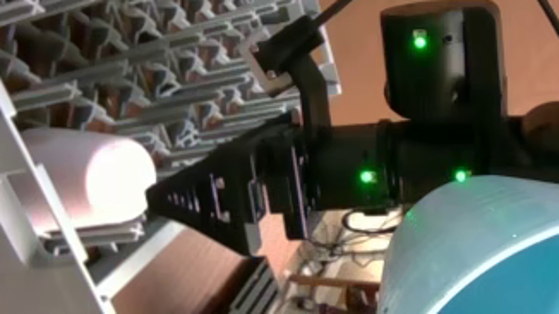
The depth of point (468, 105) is thirty-one centimetres.
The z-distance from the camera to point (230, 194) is thirty-three centimetres.
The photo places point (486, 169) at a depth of thirty-one centimetres.
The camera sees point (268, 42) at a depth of thirty-six centimetres.
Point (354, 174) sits thirty-four centimetres from the camera.
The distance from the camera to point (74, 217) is thirty-eight centimetres.
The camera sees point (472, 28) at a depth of twenty-nine centimetres.
